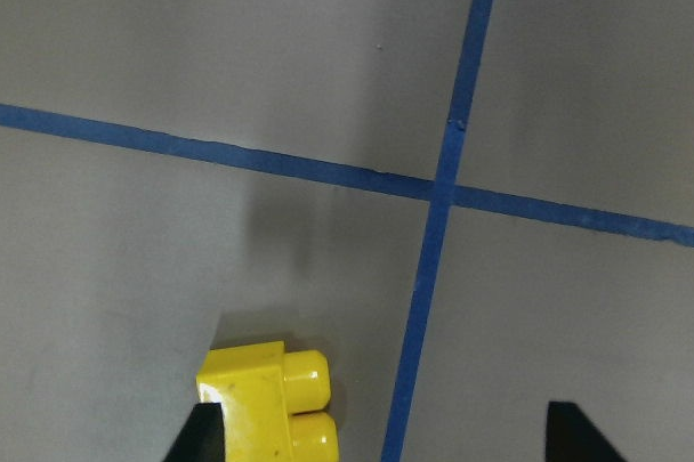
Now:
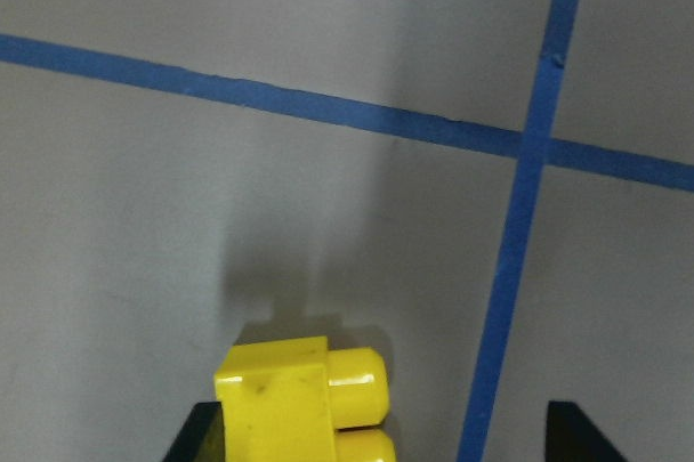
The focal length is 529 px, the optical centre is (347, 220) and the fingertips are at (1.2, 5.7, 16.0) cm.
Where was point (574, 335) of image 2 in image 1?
[476, 336]
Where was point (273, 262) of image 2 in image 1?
[240, 284]
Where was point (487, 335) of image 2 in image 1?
[408, 337]
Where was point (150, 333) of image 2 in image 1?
[142, 342]
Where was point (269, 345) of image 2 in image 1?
[238, 349]
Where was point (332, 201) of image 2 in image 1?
[287, 236]
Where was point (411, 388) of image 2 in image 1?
[347, 379]
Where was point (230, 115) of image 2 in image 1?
[204, 170]
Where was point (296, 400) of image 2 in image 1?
[259, 394]
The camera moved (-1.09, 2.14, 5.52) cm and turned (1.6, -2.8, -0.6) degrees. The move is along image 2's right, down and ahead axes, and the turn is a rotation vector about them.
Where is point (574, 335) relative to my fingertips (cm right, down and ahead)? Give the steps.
Same point in image 1: (476, 336)
Lens distortion: small
With the camera's turn undone = (476, 336) rotated by (-1.6, 2.8, 0.6) degrees = (503, 355)
Parallax in x = 503 - 574 = -71 px
Pixels from centre = 503 - 347 = 156 px
Depth = (focal length · move right - pixels from centre · move ahead) / parallax = (529 · (-1.09) - 156 · 5.52) / (-71) = (-576.61 - 861.12) / (-71) = -1437.73 / (-71) = 20.2 cm
Right of the camera = (x - centre x) · depth / focal length = (574 - 347) · 20.2 / 529 = 8.7 cm
Down from the camera = (y - centre y) · depth / focal length = (335 - 220) · 20.2 / 529 = 4.4 cm
Offset = (right, down, depth) - fingertips = (8.7, 4.4, 20.2) - (1.2, 5.7, 16.0) = (7.5, -1.3, 4.2) cm
Between the fingers? no
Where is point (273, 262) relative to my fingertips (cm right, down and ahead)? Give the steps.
Same point in image 1: (240, 284)
Lens distortion: small
With the camera's turn undone = (240, 284) rotated by (-1.6, 2.8, 0.6) degrees = (266, 297)
Parallax in y = 297 - 262 = 35 px
Pixels from centre = 297 - 220 = 77 px
Depth = (focal length · move down - pixels from centre · move ahead) / parallax = (529 · 2.14 - 77 · 5.52) / 35 = (1132.06 - 425.04) / 35 = 707.02 / 35 = 20.2 cm
Right of the camera = (x - centre x) · depth / focal length = (273 - 347) · 20.2 / 529 = -2.8 cm
Down from the camera = (y - centre y) · depth / focal length = (262 - 220) · 20.2 / 529 = 1.6 cm
Offset = (right, down, depth) - fingertips = (-2.8, 1.6, 20.2) - (1.2, 5.7, 16.0) = (-4.0, -4.1, 4.2) cm
Between the fingers? no
